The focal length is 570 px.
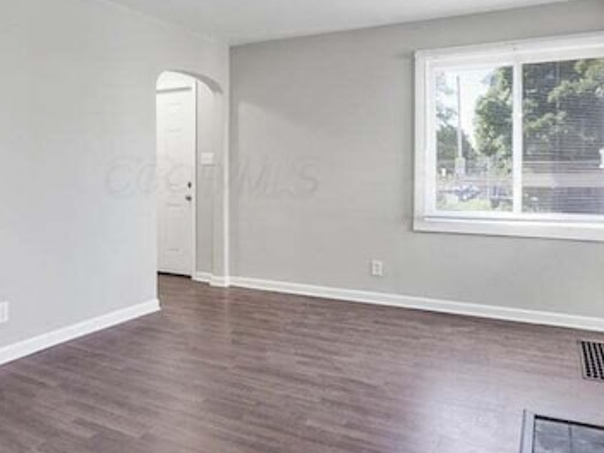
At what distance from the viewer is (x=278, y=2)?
4.36 meters

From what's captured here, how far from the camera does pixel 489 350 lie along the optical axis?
424 centimetres

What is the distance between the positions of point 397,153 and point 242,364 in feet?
8.22

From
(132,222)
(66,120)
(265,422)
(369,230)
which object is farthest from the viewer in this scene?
(369,230)

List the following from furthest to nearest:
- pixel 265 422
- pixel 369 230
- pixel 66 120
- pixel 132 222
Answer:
pixel 369 230 > pixel 132 222 > pixel 66 120 > pixel 265 422

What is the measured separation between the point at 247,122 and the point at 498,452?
3.90 meters

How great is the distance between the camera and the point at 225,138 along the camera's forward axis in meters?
5.85

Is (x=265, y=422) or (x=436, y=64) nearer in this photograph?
(x=265, y=422)

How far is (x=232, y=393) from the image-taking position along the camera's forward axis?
324 centimetres

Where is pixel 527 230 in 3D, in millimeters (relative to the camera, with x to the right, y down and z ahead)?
(1746, 12, 4910)

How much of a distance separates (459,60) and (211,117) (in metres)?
2.45

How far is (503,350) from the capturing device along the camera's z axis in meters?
4.25

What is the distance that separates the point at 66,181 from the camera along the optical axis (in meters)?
3.89

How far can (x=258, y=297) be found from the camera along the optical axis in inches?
218

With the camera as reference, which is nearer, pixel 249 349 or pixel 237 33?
pixel 249 349

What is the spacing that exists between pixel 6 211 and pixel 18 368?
38.6 inches

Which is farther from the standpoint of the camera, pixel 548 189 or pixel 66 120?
pixel 548 189

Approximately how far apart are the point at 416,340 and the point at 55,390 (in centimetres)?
252

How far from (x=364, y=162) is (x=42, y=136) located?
114 inches

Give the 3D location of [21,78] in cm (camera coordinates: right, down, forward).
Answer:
(-184, -97, 346)

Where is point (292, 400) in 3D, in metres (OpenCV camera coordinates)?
(-0.07, 0.92, 3.19)

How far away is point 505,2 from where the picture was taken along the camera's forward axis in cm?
465

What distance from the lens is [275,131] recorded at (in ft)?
18.7
